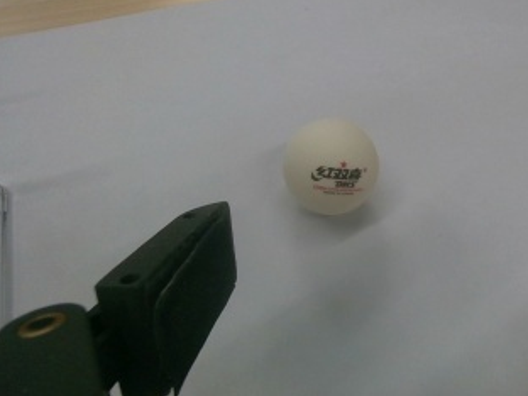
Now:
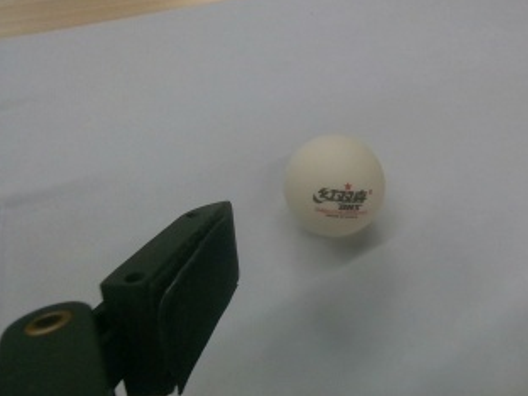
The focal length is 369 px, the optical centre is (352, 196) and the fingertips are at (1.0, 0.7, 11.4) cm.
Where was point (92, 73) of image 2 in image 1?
[92, 69]
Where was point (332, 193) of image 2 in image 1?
[329, 171]
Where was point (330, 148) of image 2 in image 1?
[326, 129]
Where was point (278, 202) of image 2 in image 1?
[277, 185]
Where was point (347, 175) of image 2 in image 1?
[343, 153]
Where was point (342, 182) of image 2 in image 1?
[339, 160]
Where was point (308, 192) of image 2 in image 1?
[307, 170]
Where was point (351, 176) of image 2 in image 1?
[346, 155]
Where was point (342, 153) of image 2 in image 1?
[338, 133]
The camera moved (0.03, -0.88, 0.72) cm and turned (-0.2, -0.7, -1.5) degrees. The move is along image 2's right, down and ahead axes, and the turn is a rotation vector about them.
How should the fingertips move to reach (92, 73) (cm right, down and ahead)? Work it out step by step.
Same point in image 1: (92, 69)
Lens distortion: small
With the camera's turn undone = (92, 69) rotated by (0.2, 0.7, 1.5) degrees = (102, 62)
Shift in y = 62 - 73 = -11 px
Pixels from centre = 62 - 196 = -134 px
Depth = (focal length * move down - pixels from centre * move ahead) / shift = (369 * (-0.88) - (-134) * 0.72) / (-11) = (-324.72 - (-96.48)) / (-11) = -228.24 / (-11) = 20.7 cm
Right of the camera: about -14.8 cm
Down from the camera: about -7.0 cm
Offset = (right, down, depth) - fingertips = (-14.8, -7.0, 20.7) - (1.0, 0.7, 11.4) = (-15.8, -7.7, 9.3) cm
Is that point where the fingertips would close? no
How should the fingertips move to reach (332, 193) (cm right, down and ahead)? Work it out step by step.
Same point in image 1: (329, 171)
Lens distortion: small
With the camera's turn undone = (329, 171) rotated by (0.2, 0.7, 1.5) degrees = (334, 169)
Shift in y = 169 - 193 = -24 px
Pixels from centre = 169 - 196 = -27 px
Depth = (focal length * move down - pixels from centre * move ahead) / shift = (369 * (-0.88) - (-27) * 0.72) / (-24) = (-324.72 - (-19.44)) / (-24) = -305.28 / (-24) = 12.7 cm
Right of the camera = (x - centre x) * depth / focal length = (332 - 352) * 12.7 / 369 = -0.7 cm
Down from the camera = (y - centre y) * depth / focal length = (193 - 196) * 12.7 / 369 = -0.1 cm
Offset = (right, down, depth) - fingertips = (-0.7, -0.1, 12.7) - (1.0, 0.7, 11.4) = (-1.7, -0.8, 1.3) cm
Is that point where the fingertips would close? no
